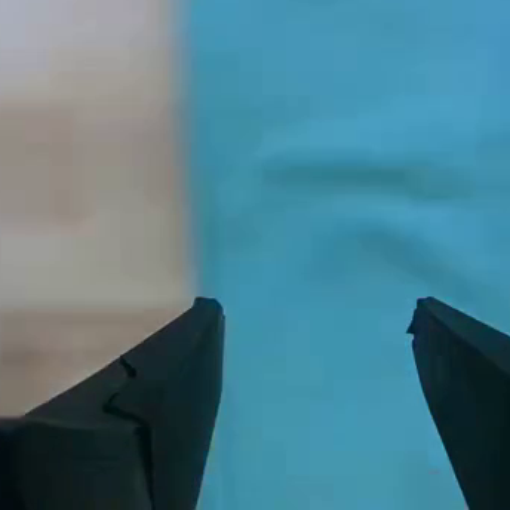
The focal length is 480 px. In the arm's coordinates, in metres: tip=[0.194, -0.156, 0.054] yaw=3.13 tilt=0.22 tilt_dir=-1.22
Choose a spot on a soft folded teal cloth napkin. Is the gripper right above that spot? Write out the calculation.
Soft folded teal cloth napkin: pixel (361, 199)
Where the gripper would land: (328, 269)
Gap right in the picture ≈ 0.011 m
Gap up in the picture ≈ 0.024 m
Picture right, in the arm's axes = (cos(yaw), sin(yaw)) = (cos(3.13), sin(3.13)) = (-1.000, 0.012)
Picture up, in the arm's axes = (-sin(yaw), cos(yaw)) = (-0.012, -1.000)
Move = gap right × picture right + gap up × picture up = 0.011 × (-1.000, 0.012) + 0.024 × (-0.012, -1.000) = (-0.011, -0.024) m
Target = tip + move = (0.194, -0.156) + (-0.011, -0.024) = (0.183, -0.180) m
Length of the move = √((-0.011)² + (-0.024)²) = 0.026 m
Lined up (within 0.02 m)? 0.026 ≥ 0.02, so no
